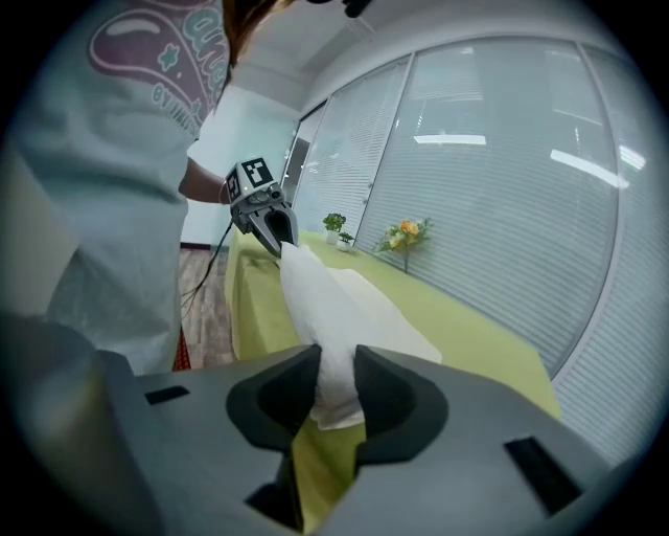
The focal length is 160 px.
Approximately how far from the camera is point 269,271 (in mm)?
292

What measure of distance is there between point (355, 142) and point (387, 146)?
0.32 meters

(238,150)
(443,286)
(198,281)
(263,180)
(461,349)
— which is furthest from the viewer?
(238,150)

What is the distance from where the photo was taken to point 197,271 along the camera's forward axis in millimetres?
1471

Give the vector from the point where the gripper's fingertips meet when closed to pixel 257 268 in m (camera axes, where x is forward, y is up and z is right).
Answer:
(0.183, 0.050, -0.149)

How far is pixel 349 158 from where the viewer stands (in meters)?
0.99

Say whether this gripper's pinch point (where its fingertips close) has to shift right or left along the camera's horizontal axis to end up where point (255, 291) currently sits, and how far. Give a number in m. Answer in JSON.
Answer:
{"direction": "left", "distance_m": 0.114}

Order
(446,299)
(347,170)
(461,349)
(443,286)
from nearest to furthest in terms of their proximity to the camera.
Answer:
(461,349) → (446,299) → (443,286) → (347,170)

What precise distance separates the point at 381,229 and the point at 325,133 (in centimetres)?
129.6

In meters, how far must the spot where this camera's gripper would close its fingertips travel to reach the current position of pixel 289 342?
0.07

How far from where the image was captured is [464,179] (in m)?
0.47

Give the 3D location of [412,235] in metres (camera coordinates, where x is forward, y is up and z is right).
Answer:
(0.585, 0.126, 0.298)

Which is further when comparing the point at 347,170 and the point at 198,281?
the point at 198,281

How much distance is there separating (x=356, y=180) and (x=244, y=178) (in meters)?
0.85

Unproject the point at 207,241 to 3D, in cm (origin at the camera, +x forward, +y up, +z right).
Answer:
(198.0, 38.7, -196.7)

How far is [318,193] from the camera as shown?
1281 mm

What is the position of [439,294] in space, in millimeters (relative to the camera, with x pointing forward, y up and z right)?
(490, -97, 357)

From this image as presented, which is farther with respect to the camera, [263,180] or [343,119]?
[343,119]

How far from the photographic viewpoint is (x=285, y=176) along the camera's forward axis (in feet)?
7.33

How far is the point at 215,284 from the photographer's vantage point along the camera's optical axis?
139.9 centimetres

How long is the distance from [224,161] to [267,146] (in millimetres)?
663

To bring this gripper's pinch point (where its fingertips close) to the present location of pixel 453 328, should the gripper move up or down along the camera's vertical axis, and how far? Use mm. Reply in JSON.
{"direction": "down", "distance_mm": 78}

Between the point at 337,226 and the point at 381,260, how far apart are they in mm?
273

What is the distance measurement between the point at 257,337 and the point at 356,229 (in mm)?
835

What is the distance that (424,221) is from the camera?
0.59 meters

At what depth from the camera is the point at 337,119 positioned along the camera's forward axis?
3.811ft

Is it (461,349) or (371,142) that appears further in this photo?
(371,142)
